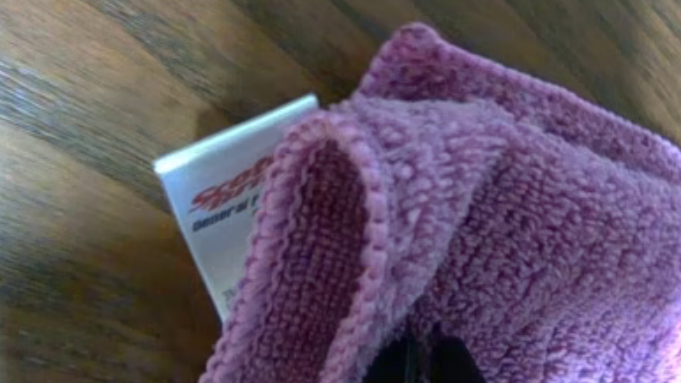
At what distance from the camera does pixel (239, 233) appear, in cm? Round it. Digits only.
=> 9
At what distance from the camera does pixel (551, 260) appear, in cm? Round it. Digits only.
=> 10
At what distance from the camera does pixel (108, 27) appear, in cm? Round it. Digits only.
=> 8
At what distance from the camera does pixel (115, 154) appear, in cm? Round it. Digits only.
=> 8
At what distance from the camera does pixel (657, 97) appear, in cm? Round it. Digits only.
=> 12
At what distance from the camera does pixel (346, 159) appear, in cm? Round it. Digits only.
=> 8
